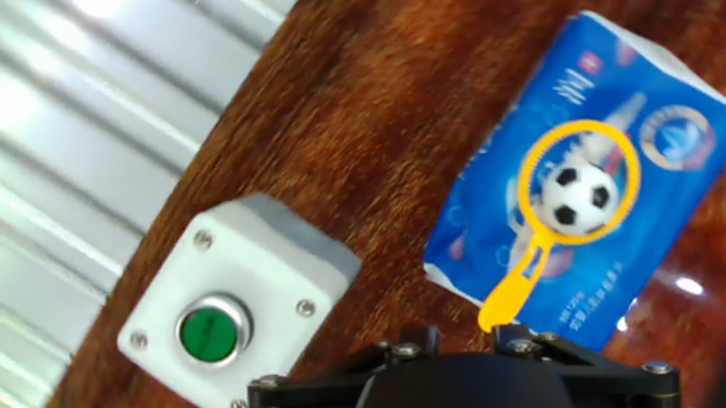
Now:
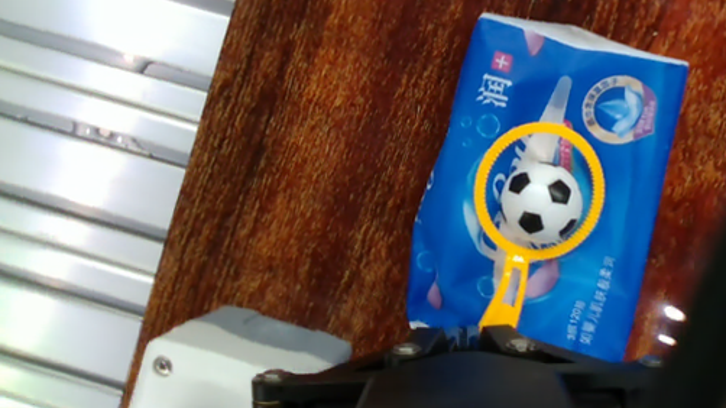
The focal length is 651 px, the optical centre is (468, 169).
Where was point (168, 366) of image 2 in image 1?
[208, 241]
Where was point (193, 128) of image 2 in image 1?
[276, 17]
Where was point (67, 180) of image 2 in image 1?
[145, 28]
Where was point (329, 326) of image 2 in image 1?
[347, 239]
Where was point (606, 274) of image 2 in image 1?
[612, 277]
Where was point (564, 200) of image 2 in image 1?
[601, 204]
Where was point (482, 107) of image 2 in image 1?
[556, 98]
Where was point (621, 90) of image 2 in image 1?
[686, 121]
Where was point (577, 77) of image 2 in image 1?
[652, 97]
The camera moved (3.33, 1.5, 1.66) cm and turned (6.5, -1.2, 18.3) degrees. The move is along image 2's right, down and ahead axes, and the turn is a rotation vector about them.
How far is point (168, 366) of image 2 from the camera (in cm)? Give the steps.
In image 1: (208, 241)
Lens distortion: small
Without the rotation = (208, 241) rotated by (-6.5, 1.2, -18.3) degrees = (265, 393)
Parallax in x = 265 - 168 = 97 px
Pixels from centre = 265 - 468 = -203 px
Depth = (focal length · move right - pixels from centre · move ahead) / parallax = (651 · 3.33 - (-203) · 1.66) / 97 = (2167.83 - (-336.98)) / 97 = 2504.81 / 97 = 25.8 cm
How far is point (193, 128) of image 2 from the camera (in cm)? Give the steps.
In image 1: (276, 17)
Lens distortion: small
Without the rotation = (276, 17) rotated by (-6.5, 1.2, -18.3) degrees = (268, 157)
Parallax in x = 268 - 193 = 75 px
Pixels from centre = 268 - 468 = -200 px
Depth = (focal length · move right - pixels from centre · move ahead) / parallax = (651 · 3.33 - (-200) · 1.66) / 75 = (2167.83 - (-332)) / 75 = 2499.83 / 75 = 33.3 cm
